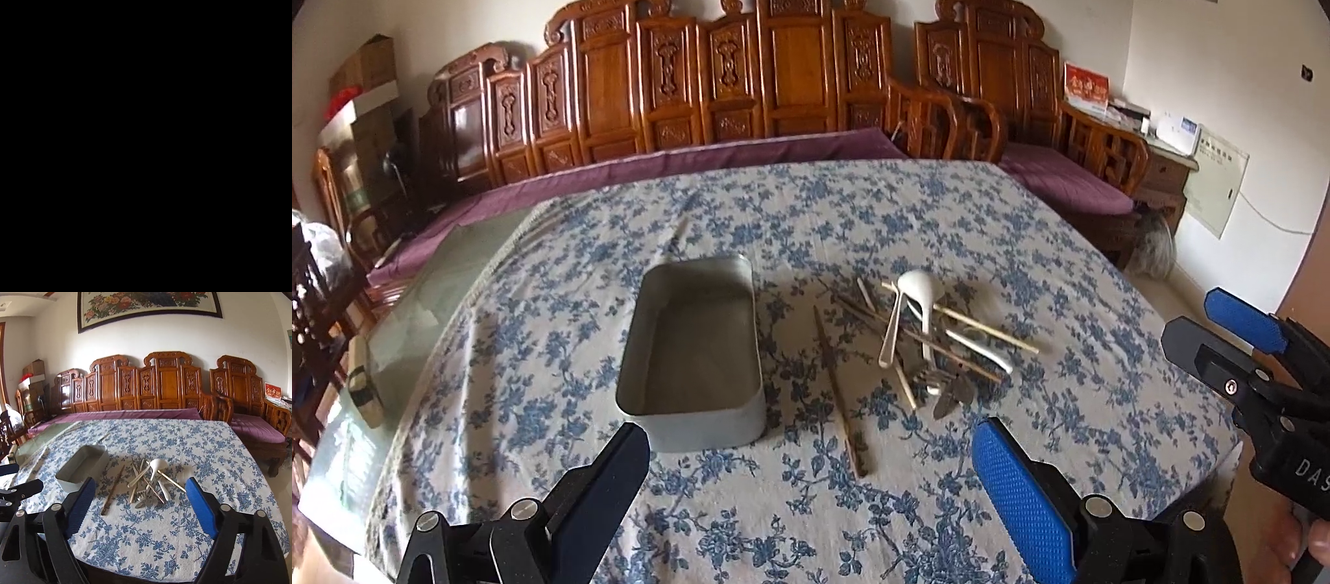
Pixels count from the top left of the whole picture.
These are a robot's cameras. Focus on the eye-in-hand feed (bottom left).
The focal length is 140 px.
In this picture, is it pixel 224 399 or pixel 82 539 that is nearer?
pixel 82 539

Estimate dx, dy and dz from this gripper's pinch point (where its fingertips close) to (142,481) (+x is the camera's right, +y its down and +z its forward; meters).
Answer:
(-0.005, 0.089, 0.275)

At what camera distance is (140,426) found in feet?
2.536

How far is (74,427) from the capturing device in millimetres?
853

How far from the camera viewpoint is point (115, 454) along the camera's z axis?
0.539 m

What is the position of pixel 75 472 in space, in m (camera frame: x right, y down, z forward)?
(-0.254, 0.125, 0.446)

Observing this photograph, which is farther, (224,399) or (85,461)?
(224,399)

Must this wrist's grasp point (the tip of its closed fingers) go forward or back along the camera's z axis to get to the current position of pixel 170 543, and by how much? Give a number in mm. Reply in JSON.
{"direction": "forward", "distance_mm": 95}

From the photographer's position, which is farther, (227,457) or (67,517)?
(227,457)

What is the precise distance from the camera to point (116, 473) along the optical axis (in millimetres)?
441

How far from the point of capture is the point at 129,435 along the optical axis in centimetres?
68.5

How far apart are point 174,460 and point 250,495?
292 millimetres

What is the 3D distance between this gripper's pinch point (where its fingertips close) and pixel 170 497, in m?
0.216

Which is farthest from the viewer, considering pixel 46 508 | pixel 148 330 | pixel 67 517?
pixel 148 330

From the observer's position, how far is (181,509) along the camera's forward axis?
0.300 meters

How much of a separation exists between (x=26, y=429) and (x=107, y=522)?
6.116 ft

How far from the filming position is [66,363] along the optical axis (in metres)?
1.544

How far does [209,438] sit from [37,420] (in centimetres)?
202.5

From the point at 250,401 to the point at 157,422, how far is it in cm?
120.2

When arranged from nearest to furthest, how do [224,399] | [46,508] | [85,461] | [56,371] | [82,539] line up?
[82,539] < [46,508] < [85,461] < [224,399] < [56,371]

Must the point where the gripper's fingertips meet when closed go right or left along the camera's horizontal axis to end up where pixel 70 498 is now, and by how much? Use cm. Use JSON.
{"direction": "left", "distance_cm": 5.0}

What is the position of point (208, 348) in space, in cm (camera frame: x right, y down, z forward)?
(69.2, -98.0, 117.4)

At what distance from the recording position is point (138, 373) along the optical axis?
55.56 inches

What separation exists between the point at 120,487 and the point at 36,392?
209.3 cm

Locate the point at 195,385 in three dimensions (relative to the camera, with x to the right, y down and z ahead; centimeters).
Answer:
(52.3, -55.6, 131.2)

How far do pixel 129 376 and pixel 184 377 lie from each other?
1.983 ft

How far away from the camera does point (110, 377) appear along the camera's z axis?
1489 mm
